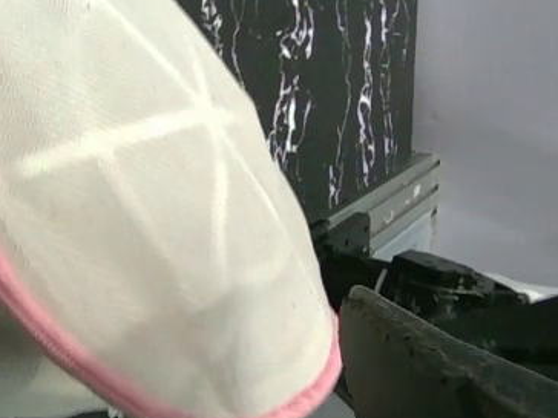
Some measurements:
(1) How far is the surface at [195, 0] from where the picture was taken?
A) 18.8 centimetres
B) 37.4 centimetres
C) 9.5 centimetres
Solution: B
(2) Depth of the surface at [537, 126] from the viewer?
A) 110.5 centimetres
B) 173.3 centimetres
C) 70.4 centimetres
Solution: C
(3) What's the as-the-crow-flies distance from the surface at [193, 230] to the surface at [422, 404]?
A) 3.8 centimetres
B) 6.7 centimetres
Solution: B
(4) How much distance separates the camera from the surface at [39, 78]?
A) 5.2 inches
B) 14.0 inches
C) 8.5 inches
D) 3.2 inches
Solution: A
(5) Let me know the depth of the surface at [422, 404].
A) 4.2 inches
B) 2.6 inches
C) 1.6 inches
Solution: A
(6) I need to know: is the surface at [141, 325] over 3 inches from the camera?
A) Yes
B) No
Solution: A
